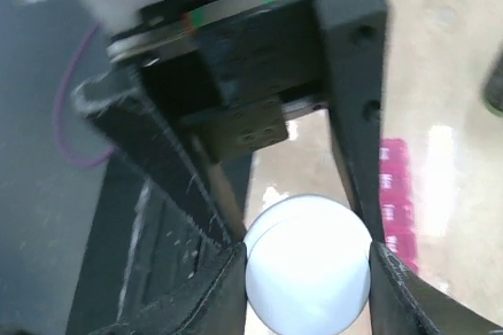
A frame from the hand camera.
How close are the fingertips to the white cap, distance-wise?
1.4 centimetres
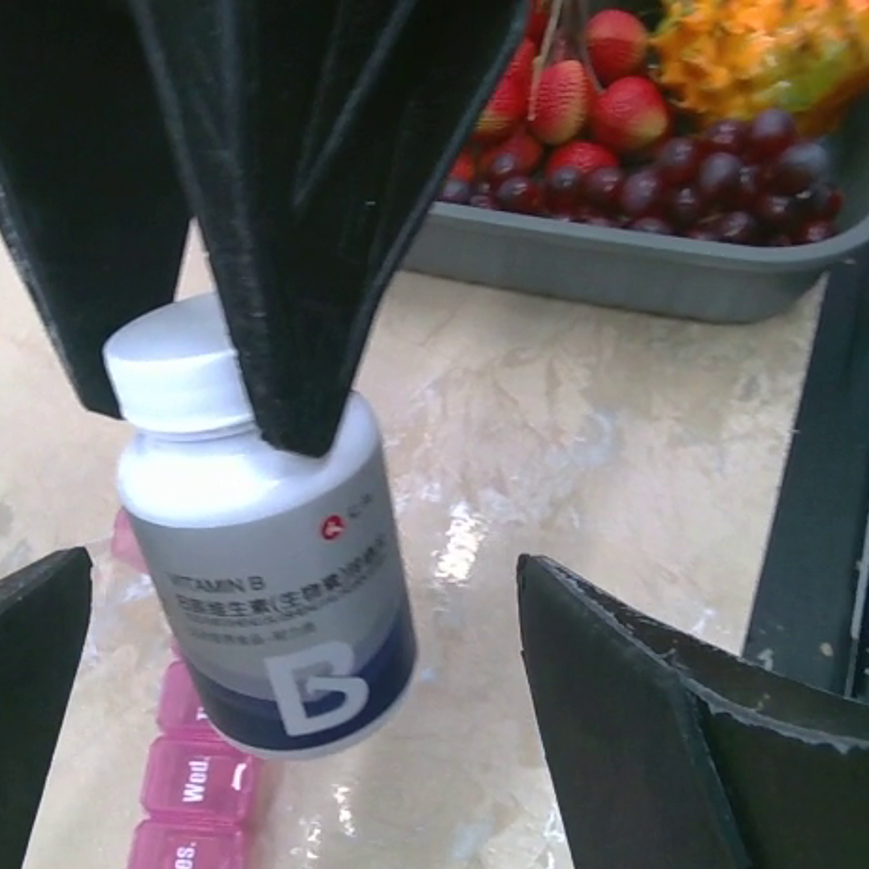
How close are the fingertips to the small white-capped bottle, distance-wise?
3.0 centimetres
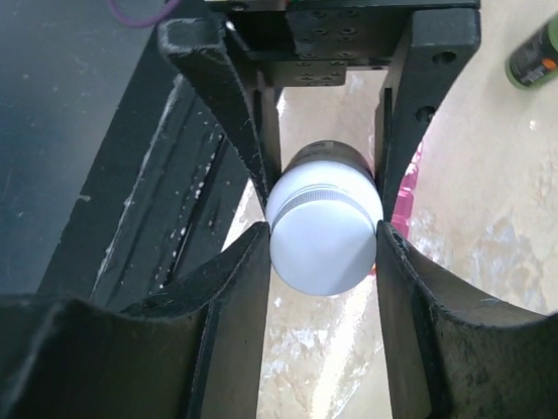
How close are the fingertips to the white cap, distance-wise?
1.5 centimetres
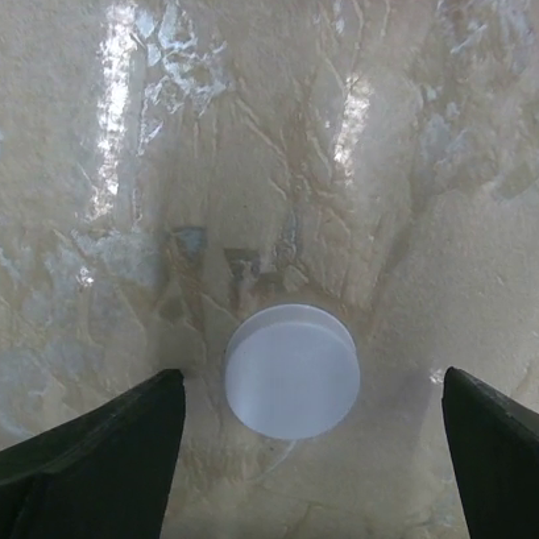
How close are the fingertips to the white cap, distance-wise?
1.0 centimetres
